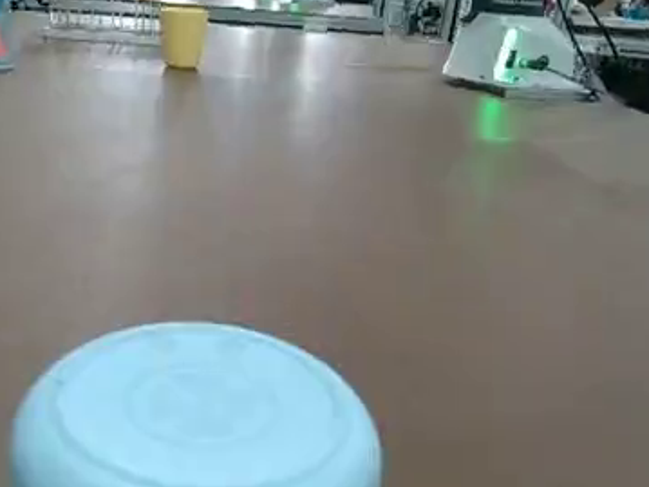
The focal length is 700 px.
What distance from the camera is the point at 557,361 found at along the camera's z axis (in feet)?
1.136

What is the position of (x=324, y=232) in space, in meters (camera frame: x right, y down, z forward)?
(-0.001, -0.007, 0.471)

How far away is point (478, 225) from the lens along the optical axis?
52.1cm

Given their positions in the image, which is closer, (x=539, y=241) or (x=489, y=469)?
(x=489, y=469)

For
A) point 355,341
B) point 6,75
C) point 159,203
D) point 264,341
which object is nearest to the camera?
point 264,341

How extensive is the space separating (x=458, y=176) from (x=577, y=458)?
397 mm

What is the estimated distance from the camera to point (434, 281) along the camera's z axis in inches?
16.38

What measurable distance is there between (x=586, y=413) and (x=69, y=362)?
0.254 m

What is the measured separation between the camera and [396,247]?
0.462 m

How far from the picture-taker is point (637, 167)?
754 mm

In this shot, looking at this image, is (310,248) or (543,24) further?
(543,24)

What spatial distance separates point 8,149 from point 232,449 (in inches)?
21.45

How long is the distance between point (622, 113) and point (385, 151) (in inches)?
20.76

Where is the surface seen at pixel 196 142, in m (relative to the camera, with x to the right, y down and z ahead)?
(-0.121, -0.095, 0.655)

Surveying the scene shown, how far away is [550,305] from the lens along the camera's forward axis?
407mm

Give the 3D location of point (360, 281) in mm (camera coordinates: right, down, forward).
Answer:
(19, 22, 402)

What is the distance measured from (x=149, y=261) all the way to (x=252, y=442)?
306 mm

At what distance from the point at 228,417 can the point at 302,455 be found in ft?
0.042

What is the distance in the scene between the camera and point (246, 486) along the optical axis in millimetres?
91

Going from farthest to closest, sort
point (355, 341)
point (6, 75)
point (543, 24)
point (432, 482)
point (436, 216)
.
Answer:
point (543, 24) → point (6, 75) → point (436, 216) → point (355, 341) → point (432, 482)

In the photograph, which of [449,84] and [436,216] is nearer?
[436,216]

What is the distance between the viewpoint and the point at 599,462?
275 millimetres

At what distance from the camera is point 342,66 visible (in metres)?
1.242
